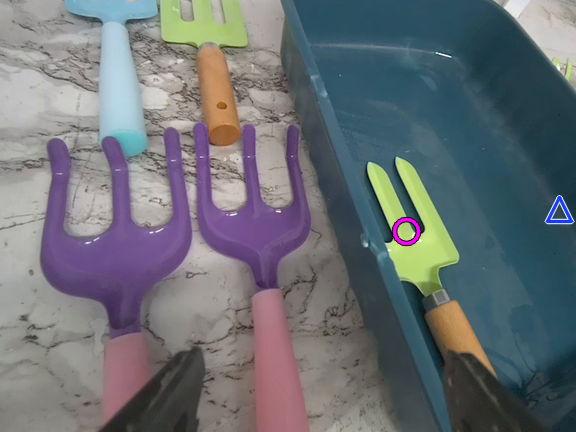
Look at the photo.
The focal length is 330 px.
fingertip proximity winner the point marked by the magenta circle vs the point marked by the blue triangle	The point marked by the magenta circle
